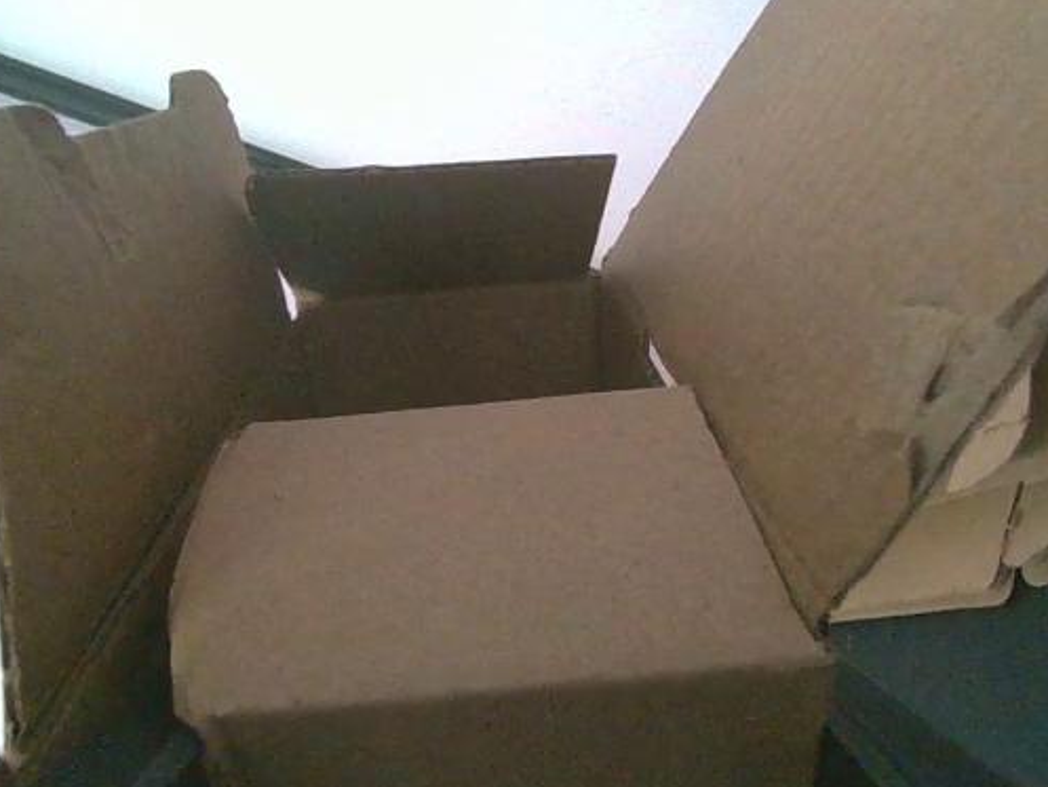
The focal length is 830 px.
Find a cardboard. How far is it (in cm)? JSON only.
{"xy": [507, 642], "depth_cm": 7.0}
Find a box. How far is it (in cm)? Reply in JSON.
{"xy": [943, 125], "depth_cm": 7.5}
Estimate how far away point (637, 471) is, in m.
0.088
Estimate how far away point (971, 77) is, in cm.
7.4
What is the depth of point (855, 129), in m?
0.088
